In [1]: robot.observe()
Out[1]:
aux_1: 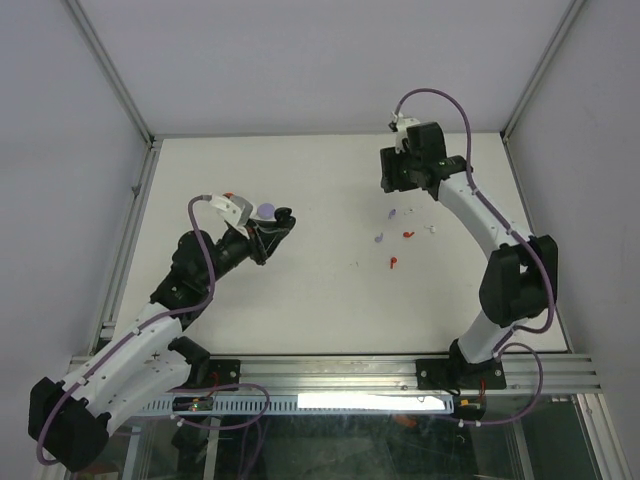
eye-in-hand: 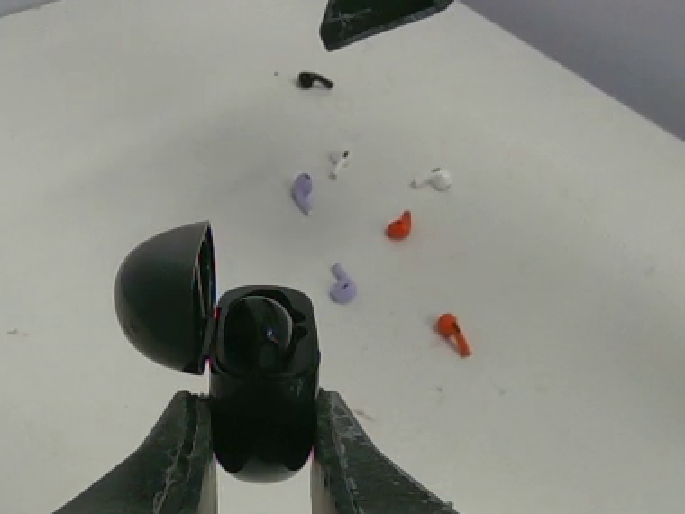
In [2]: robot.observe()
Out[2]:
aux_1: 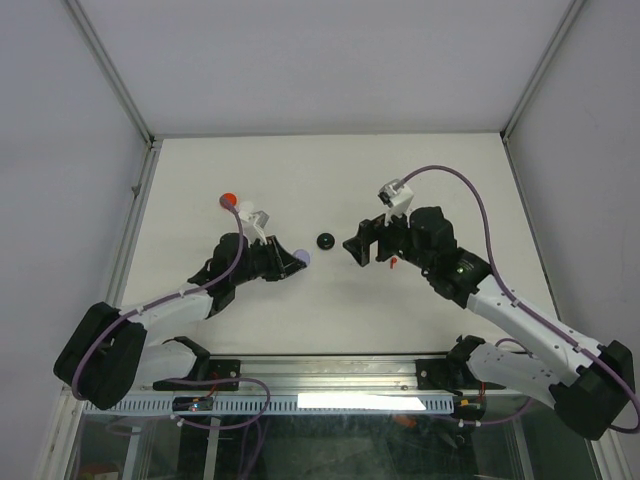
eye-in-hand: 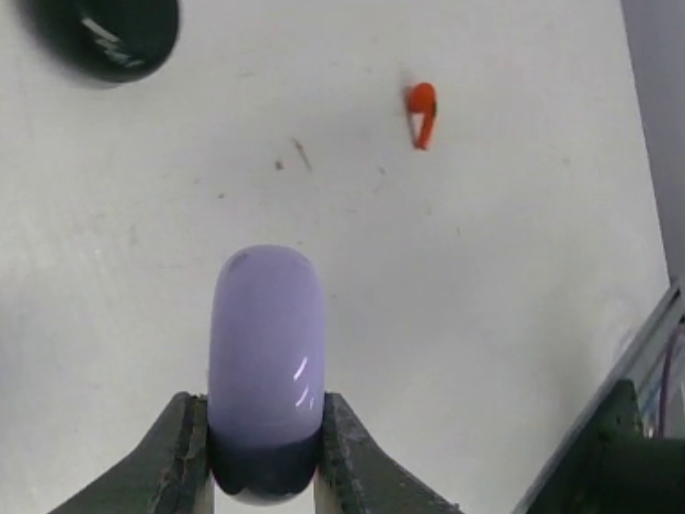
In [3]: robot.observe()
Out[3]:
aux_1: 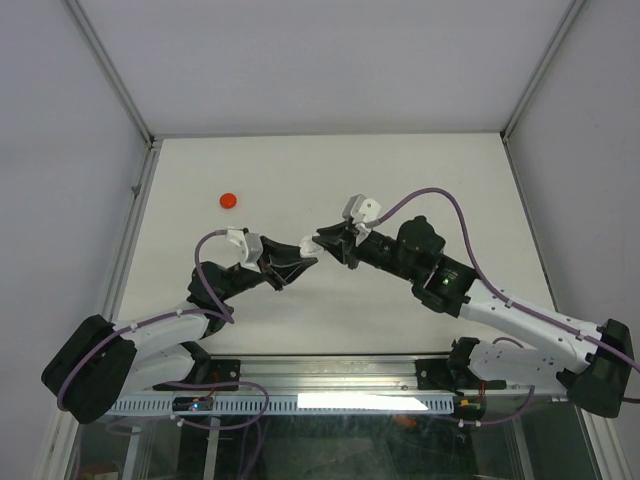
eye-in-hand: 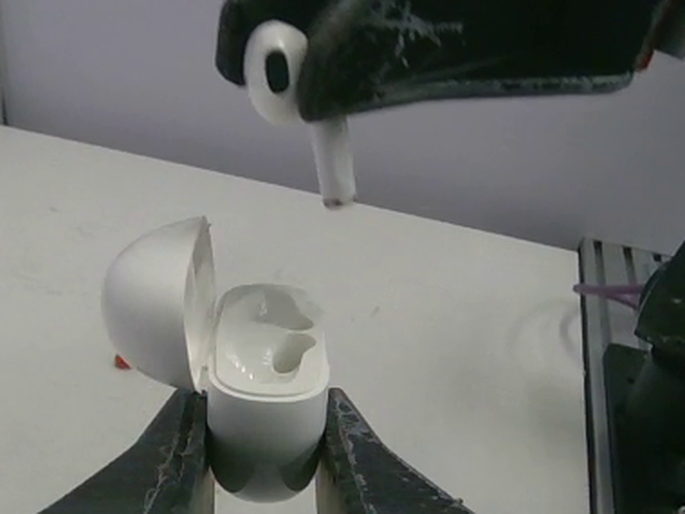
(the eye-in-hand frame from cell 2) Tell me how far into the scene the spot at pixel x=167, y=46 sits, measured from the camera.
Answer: 22.2cm.
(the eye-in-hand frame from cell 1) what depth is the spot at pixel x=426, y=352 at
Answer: 47.1cm.
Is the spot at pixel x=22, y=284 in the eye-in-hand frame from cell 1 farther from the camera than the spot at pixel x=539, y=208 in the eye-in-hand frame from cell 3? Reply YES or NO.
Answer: NO.
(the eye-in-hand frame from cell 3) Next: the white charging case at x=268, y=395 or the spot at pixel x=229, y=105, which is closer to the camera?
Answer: The white charging case at x=268, y=395.
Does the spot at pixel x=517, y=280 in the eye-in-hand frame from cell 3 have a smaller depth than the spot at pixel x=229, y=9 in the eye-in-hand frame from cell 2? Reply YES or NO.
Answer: NO.
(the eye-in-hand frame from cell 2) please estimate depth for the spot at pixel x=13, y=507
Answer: 18.0cm.
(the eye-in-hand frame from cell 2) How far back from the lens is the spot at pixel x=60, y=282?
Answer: 20.1cm.
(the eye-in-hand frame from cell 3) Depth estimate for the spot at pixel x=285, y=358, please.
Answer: 12.0cm.
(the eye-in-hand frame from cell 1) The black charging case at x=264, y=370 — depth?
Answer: 11.9cm.
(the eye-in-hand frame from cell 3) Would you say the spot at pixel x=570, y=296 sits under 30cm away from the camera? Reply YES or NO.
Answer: NO.
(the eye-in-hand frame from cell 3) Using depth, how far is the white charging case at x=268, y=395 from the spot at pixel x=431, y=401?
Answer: 40.7cm.
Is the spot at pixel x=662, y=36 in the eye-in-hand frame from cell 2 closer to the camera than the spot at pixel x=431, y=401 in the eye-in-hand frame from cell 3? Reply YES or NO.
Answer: NO.
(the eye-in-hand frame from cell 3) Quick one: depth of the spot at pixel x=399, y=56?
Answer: 11.9cm.
